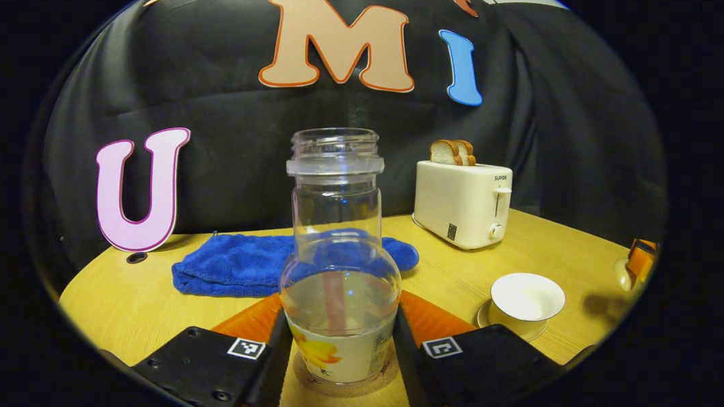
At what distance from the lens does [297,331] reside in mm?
84

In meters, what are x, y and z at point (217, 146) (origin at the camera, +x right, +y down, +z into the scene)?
(-0.276, -0.122, 0.338)

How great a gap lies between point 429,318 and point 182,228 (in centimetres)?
49.9

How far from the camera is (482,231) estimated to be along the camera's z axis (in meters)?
0.322

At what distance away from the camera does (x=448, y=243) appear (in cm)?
37.8

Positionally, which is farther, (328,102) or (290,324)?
(328,102)

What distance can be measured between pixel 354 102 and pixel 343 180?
0.408 m

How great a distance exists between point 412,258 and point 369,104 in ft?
1.191

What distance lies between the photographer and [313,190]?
0.251ft

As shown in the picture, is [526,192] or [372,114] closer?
[372,114]

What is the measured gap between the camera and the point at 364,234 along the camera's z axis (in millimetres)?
85

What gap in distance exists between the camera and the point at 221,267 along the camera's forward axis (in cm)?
22.4

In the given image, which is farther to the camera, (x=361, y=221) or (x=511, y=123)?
(x=511, y=123)

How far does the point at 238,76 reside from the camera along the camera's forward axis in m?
0.299

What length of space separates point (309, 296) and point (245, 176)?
382 mm

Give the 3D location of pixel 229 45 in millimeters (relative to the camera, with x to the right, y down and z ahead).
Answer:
(-256, -358, 256)

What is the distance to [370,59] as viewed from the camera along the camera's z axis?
1.247ft

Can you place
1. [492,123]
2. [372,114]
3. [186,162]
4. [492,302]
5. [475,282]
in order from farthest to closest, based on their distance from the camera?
1. [492,123]
2. [372,114]
3. [186,162]
4. [475,282]
5. [492,302]

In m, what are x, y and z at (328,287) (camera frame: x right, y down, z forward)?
(-0.013, 0.038, 0.080)

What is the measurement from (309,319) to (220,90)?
1.459ft

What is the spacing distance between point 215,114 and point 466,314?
20.68 inches

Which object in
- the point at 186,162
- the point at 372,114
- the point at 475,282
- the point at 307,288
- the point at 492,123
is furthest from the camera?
the point at 492,123

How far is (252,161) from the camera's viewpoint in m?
0.377
